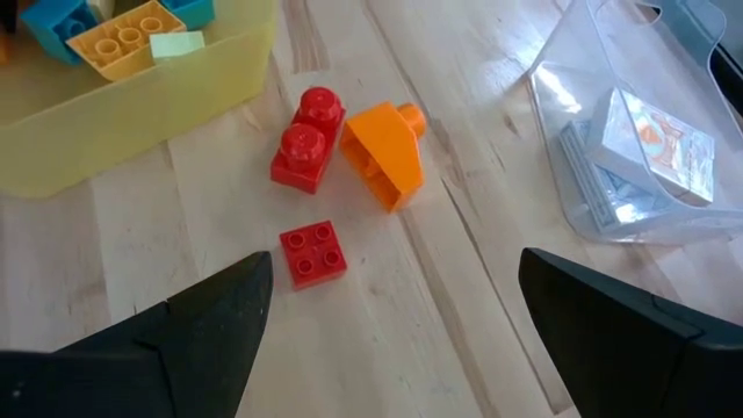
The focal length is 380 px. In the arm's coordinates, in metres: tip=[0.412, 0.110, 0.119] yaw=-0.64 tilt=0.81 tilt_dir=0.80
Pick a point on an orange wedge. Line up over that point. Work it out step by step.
Orange wedge: at (383, 157)
Where the gripper would land: (357, 331)
Gap right in the image ~ 0.011 m
Gap up in the image ~ 0.103 m
Image right, in the arm's axes = (cos(yaw), sin(yaw)) = (cos(-0.64), sin(-0.64)) = (0.802, -0.597)
Image up, in the arm's axes = (-sin(yaw), cos(yaw)) = (0.597, 0.802)
Move = gap right * image right + gap up * image up = 0.011 * (0.802, -0.597) + 0.103 * (0.597, 0.802) = (0.070, 0.076) m
New position = tip + move = (0.412, 0.110) + (0.070, 0.076) = (0.482, 0.186) m
Distance to move = sqrt(0.070**2 + 0.076**2) = 0.103 m
Already lined up (within 0.02 m)? 0.103 >= 0.02, so no
